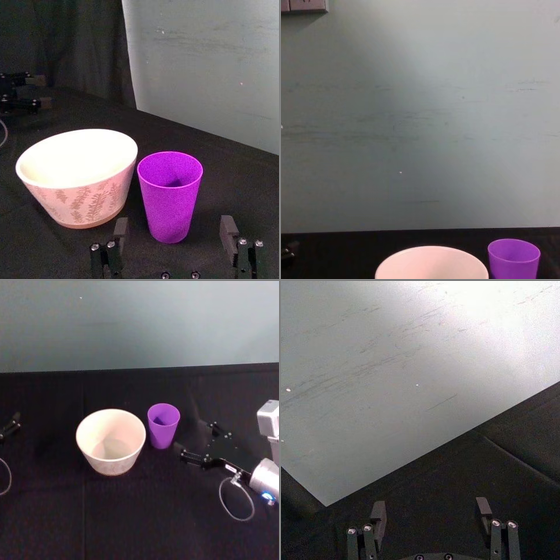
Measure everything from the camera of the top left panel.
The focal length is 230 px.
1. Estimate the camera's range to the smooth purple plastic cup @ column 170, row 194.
The camera is 20.5 centimetres from the smooth purple plastic cup @ column 170, row 194.
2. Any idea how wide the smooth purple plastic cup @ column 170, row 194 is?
I'd put it at 5.6 centimetres.
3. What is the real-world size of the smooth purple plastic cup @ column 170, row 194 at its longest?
Around 10.0 centimetres long.
